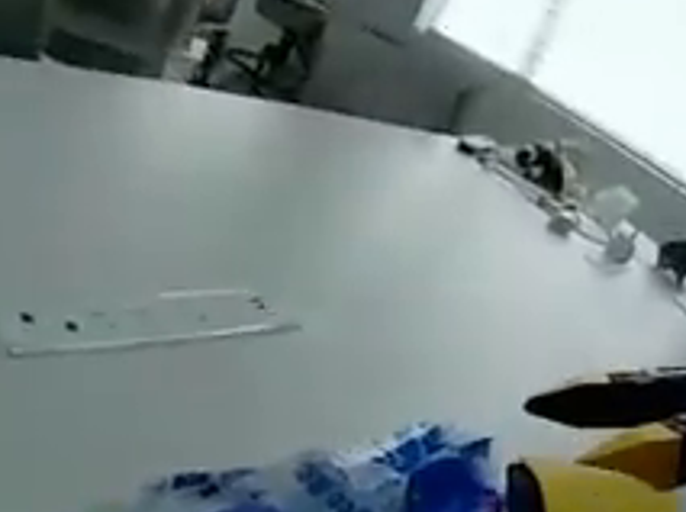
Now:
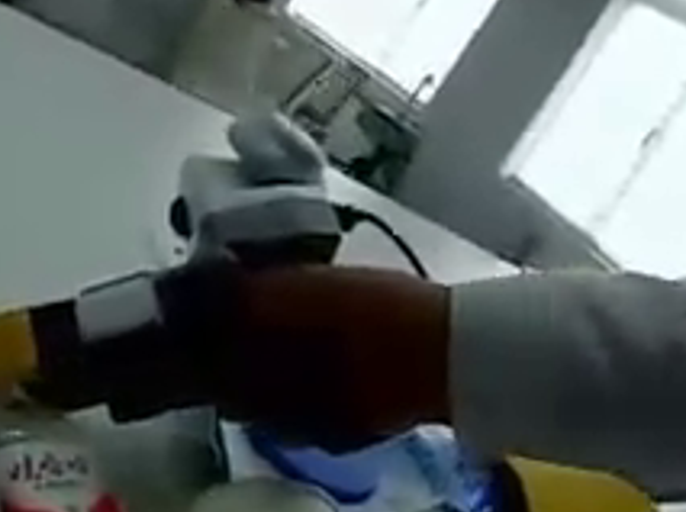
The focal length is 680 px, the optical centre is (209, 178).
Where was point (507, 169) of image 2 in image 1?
[423, 23]
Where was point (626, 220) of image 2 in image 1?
[560, 54]
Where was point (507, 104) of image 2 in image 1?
out of view
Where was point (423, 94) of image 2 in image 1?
out of view
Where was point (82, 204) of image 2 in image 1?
out of view
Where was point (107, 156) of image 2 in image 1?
out of view
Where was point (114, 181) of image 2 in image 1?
out of view
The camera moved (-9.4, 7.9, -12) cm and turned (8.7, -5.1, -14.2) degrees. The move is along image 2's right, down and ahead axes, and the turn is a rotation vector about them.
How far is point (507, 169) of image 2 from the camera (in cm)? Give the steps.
Same point in image 1: (423, 23)
Lens distortion: too large to triangulate
Depth ≈ 294.5 cm
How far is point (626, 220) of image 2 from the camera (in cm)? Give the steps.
Same point in image 1: (560, 54)
Lens distortion: too large to triangulate
Depth ≈ 243.9 cm
